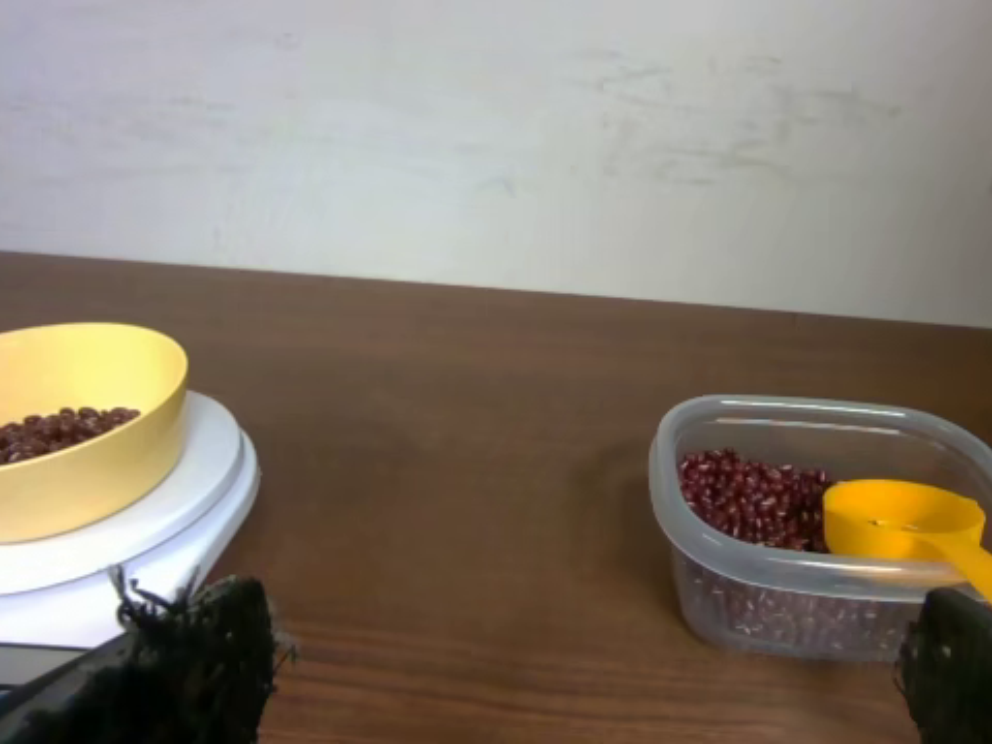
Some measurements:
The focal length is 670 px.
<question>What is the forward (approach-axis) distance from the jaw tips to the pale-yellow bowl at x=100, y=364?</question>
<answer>9 inches</answer>
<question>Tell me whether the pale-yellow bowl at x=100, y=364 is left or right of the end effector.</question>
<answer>Left</answer>
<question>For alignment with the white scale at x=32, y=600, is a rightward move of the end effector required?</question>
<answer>No</answer>
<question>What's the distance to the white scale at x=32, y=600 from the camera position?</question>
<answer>10 inches</answer>
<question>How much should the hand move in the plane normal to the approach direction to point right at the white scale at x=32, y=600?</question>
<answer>9 inches left and 5 inches down</answer>
